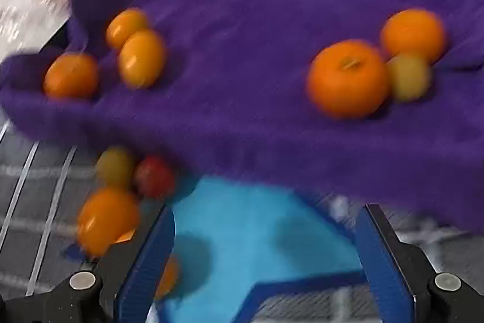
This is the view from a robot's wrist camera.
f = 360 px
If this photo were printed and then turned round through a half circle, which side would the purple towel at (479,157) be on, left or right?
Left
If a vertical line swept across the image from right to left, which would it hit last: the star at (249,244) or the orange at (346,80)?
The star
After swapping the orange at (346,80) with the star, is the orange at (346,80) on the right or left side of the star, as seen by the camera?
Left
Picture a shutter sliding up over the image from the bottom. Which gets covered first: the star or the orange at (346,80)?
The star
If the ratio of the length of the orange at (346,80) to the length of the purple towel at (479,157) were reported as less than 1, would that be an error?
No
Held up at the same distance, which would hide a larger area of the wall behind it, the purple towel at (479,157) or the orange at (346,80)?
The purple towel
